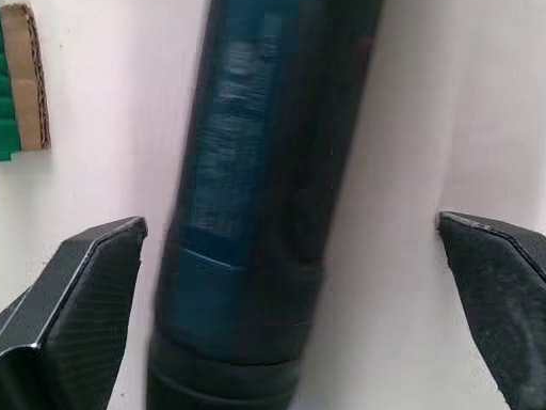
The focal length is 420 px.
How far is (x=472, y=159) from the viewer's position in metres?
0.098

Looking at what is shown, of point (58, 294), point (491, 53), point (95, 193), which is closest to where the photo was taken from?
point (58, 294)

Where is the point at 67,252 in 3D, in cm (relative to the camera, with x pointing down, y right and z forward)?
(0.9, -3.7, 7.4)

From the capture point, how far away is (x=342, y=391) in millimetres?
108

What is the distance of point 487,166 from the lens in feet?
0.321

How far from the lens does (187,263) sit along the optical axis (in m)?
0.088

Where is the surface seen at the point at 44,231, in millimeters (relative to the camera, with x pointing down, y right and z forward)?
(9, -77, 138)

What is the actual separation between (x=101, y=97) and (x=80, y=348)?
8.2cm

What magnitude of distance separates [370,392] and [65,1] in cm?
14.0

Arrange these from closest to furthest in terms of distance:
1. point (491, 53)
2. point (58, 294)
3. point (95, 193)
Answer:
1. point (58, 294)
2. point (491, 53)
3. point (95, 193)

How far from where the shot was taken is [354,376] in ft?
0.351

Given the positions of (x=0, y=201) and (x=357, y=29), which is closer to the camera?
(x=357, y=29)

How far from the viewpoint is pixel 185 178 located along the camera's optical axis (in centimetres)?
8.3

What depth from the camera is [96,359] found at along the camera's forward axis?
73 mm

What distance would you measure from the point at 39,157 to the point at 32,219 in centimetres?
2.2

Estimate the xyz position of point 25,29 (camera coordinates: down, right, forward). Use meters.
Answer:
(-0.054, -0.077, 0.126)

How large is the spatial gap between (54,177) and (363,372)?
0.110 meters

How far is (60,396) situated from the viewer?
6.2cm

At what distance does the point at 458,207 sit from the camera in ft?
0.330

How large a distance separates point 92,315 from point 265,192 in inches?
1.50

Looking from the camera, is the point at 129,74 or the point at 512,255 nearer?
the point at 512,255

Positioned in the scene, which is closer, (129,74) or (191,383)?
(191,383)
